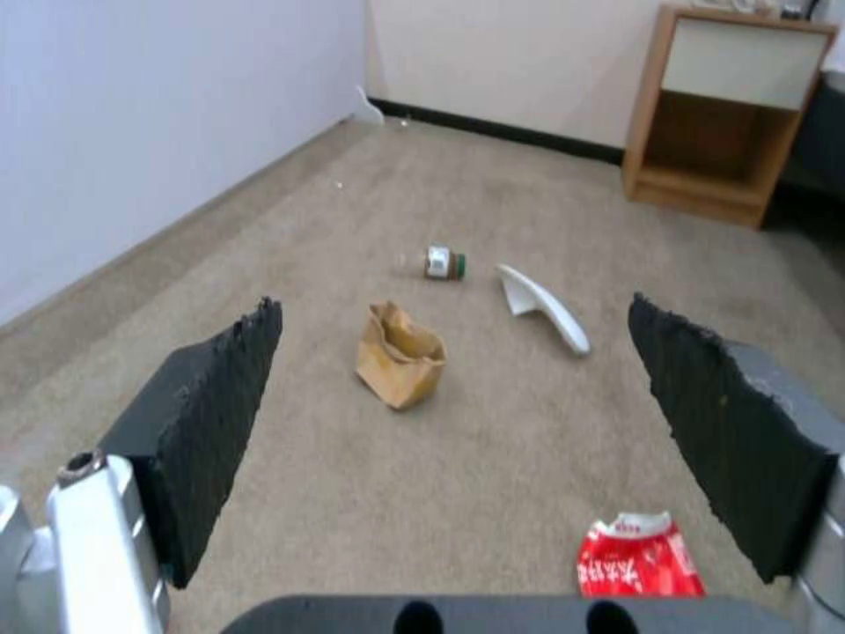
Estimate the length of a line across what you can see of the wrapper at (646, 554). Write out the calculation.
Physical size ≈ 14.2 cm
Opposite edges: (577, 554), (688, 554)
Size in the image = 688 − 577 = 111 px
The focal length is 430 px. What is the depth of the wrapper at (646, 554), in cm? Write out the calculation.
Depth = focal length × physical size ÷ size in the image = 430 × 14.2 ÷ 111 = 55.0 cm
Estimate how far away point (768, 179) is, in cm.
131.4
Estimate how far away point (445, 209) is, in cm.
128.2
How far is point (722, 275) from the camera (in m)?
1.132
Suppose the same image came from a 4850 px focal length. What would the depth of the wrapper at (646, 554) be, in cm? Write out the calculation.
Depth = focal length × physical size ÷ size in the image = 4850 × 14.2 ÷ 111 = 620.5 cm
